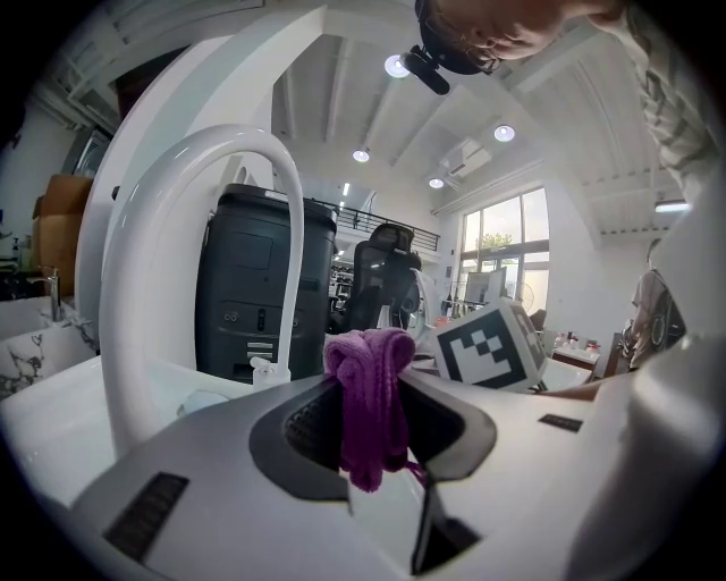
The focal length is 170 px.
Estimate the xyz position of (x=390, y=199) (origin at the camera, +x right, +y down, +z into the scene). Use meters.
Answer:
(0.907, -3.211, 5.725)

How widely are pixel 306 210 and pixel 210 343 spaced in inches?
24.45

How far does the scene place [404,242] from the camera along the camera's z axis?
3.420 feet

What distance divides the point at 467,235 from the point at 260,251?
669.6 centimetres

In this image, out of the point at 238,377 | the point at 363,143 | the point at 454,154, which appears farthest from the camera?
the point at 363,143

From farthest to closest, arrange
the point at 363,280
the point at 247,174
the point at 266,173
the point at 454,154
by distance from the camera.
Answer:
the point at 454,154 > the point at 266,173 > the point at 247,174 > the point at 363,280

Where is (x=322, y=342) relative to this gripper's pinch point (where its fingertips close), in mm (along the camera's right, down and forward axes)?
(-209, 200, 665)

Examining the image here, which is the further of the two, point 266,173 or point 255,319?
point 266,173

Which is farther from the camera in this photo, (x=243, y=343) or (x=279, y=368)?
(x=243, y=343)

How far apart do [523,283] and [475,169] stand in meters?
3.801

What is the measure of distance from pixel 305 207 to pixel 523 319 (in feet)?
2.208

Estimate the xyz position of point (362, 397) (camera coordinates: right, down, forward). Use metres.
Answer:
(-0.002, 0.063, 0.089)

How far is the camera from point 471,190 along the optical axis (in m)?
4.571

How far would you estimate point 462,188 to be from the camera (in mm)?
4940

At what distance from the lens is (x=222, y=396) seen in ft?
0.745

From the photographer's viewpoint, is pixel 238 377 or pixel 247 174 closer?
pixel 238 377

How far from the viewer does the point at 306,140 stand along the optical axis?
4.396 metres

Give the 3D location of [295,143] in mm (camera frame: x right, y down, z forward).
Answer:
(-2278, -4724, 4370)

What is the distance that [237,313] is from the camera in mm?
541

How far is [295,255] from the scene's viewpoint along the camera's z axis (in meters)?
0.202

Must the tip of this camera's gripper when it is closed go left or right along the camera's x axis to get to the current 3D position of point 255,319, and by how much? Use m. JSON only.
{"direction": "left", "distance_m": 0.417}

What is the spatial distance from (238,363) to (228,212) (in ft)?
1.876

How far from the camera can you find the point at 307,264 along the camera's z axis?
665mm

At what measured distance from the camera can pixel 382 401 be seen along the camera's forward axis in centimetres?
8.6

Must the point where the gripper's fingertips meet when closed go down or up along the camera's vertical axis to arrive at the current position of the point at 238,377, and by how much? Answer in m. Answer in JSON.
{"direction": "down", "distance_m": 0.299}

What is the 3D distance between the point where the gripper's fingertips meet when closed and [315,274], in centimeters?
62.8

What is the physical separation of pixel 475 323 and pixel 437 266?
712.6 centimetres
